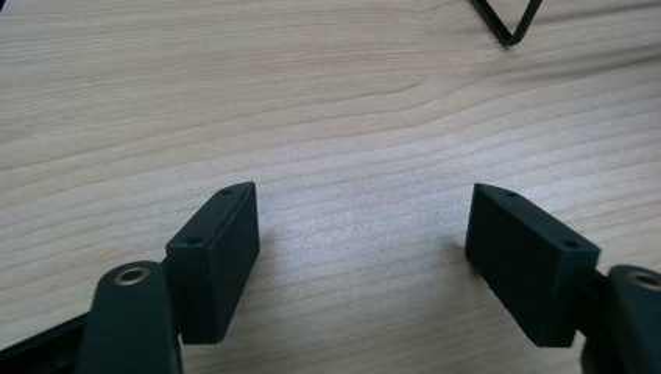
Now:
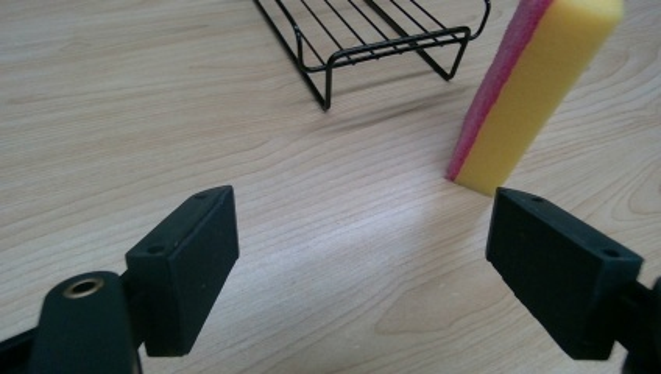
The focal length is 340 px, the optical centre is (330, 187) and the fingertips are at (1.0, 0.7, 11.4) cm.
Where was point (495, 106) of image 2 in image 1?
out of view
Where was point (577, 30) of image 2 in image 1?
out of view
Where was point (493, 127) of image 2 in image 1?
out of view
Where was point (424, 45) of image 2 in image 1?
out of view
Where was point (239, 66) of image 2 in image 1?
out of view
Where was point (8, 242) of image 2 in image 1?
[57, 183]
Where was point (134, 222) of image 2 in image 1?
[221, 180]
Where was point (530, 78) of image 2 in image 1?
out of view
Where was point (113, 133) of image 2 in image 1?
[202, 48]
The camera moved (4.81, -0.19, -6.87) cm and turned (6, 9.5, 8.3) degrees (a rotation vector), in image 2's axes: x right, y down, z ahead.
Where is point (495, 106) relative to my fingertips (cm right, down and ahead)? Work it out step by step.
Same point in image 1: out of view, so can't triangulate
Estimated depth ≈ 15.7 cm
Right of the camera = (x − centre x) × depth ÷ focal length = (495 − 330) × 15.7 ÷ 340 = 7.6 cm
Down from the camera = (y − centre y) × depth ÷ focal length = (106 − 187) × 15.7 ÷ 340 = -3.7 cm
From the fingertips = (right, down, depth) − fingertips = (7.6, -3.7, 15.7) − (1.0, 0.7, 11.4) = (6.6, -4.4, 4.3) cm
Would closing now pinch that exact spot? no
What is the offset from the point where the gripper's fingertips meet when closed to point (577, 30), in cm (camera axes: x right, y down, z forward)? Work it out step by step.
Same point in image 1: out of view, so can't triangulate
Estimated depth ≈ 12.2 cm
Right of the camera ≈ 9.0 cm
Down from the camera ≈ -5.7 cm
From the fingertips = (right, down, depth) − fingertips = (9.0, -5.7, 12.2) − (1.0, 0.7, 11.4) = (8.0, -6.4, 0.8) cm
Would closing now pinch that exact spot? no
